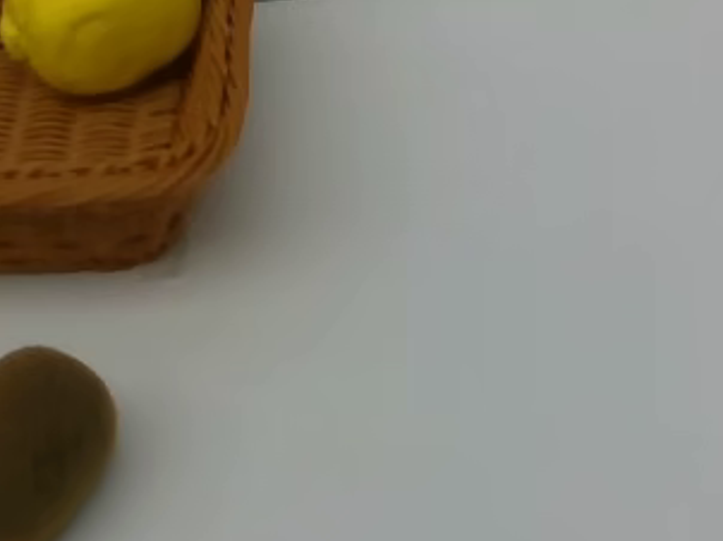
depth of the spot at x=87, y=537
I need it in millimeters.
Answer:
461 mm.
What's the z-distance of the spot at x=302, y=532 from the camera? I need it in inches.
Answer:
18.2 in.
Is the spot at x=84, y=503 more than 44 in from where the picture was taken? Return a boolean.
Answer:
False
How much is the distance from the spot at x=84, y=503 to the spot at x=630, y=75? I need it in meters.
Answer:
0.304 m.
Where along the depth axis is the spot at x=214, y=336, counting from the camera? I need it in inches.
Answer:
20.7 in.
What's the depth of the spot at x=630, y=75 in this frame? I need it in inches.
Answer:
24.9 in.
